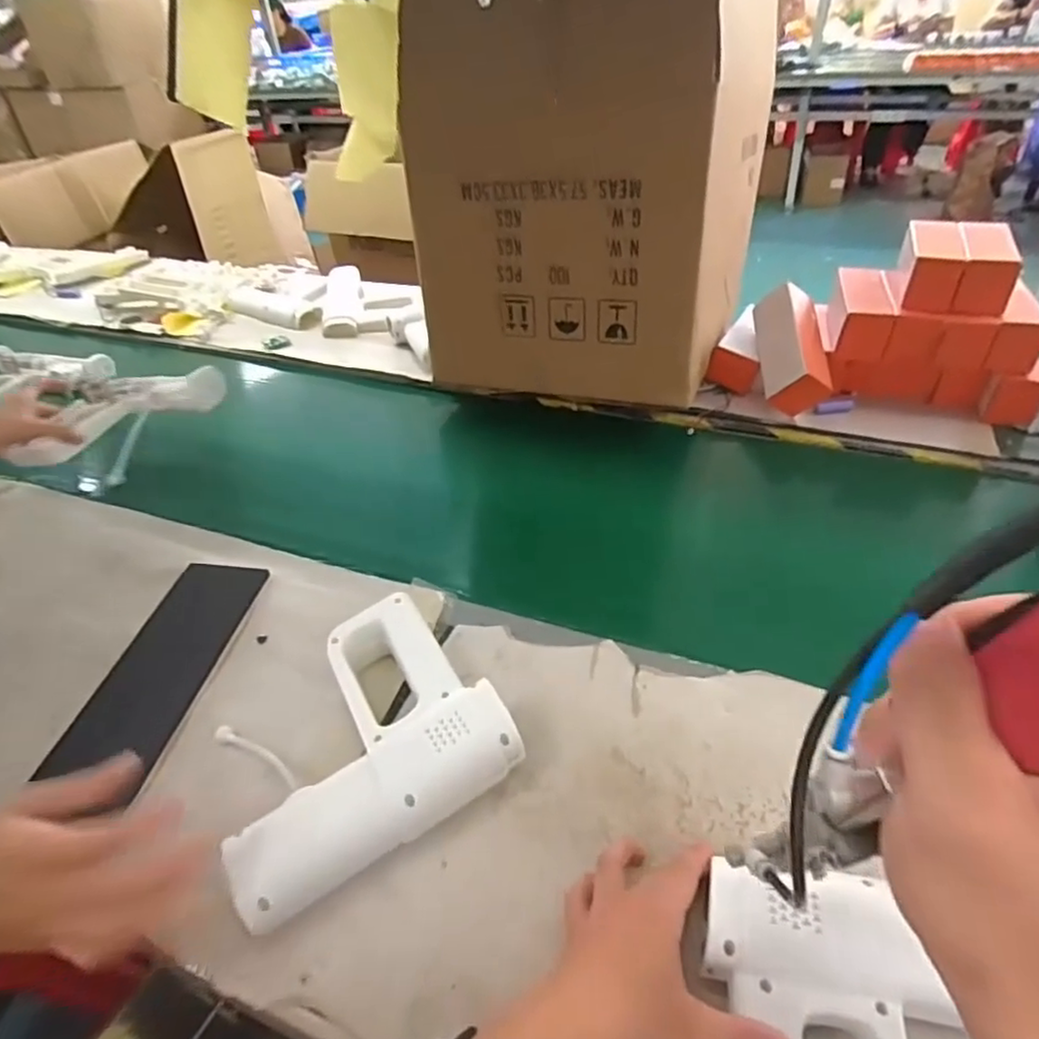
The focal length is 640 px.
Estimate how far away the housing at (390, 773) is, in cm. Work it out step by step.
Edges: (226, 880), (500, 697)
True size ≈ 25.4 cm
Size in pixels = √((500 − 226)² + (880 − 697)²) = 329 px
Depth = focal length × true size ÷ size in pixels = 640 × 25.4 ÷ 329 = 49.4 cm
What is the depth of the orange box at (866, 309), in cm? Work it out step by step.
Edges: (862, 268), (862, 361)
True size ≈ 13.0 cm
Size in pixels = 361 − 268 = 93 px
Depth = focal length × true size ÷ size in pixels = 640 × 13.0 ÷ 93 = 89.5 cm
